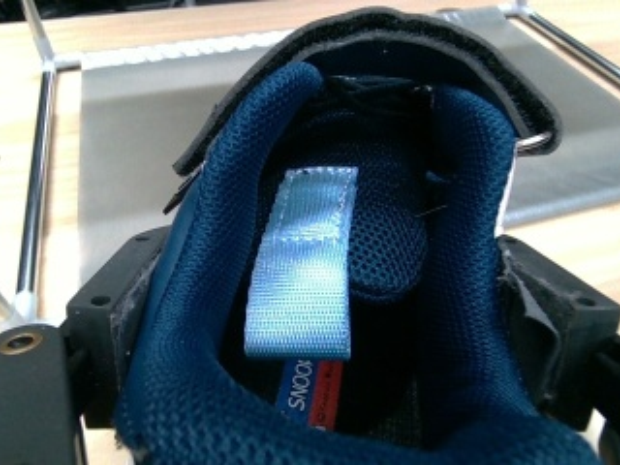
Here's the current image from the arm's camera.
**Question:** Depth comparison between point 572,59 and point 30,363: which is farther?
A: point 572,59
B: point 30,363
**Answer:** A

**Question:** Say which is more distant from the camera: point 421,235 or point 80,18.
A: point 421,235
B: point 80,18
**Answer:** B

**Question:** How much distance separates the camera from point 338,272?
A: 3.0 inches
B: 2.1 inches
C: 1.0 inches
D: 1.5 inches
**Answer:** A

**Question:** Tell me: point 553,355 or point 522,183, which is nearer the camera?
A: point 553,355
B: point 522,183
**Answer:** A

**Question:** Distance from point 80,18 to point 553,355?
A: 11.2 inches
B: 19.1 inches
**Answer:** B

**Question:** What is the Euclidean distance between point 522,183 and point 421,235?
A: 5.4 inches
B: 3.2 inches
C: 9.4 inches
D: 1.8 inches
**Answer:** C

